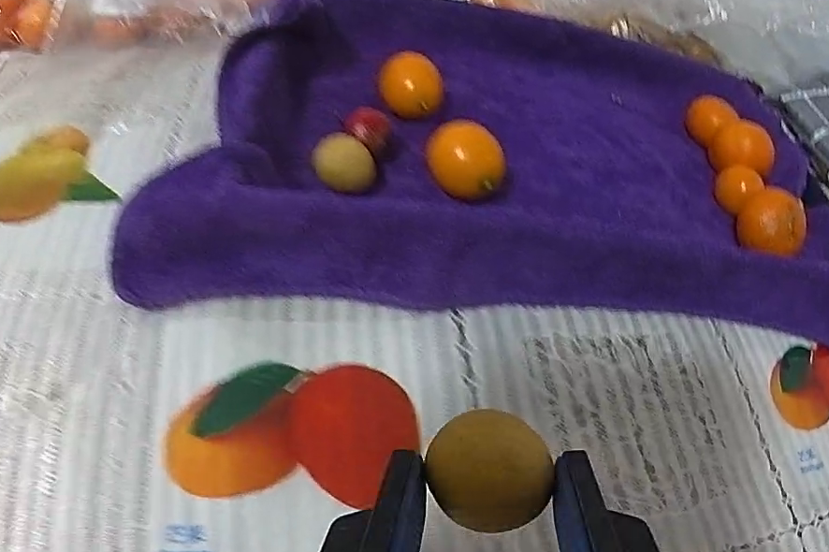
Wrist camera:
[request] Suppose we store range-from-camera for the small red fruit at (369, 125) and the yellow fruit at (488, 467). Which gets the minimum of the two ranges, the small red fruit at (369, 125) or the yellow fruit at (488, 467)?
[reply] The yellow fruit.
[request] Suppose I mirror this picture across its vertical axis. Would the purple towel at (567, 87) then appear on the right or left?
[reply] Left.
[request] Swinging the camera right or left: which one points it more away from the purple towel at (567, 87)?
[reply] Left.
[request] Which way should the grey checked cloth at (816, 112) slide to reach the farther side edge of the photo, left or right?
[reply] Left.
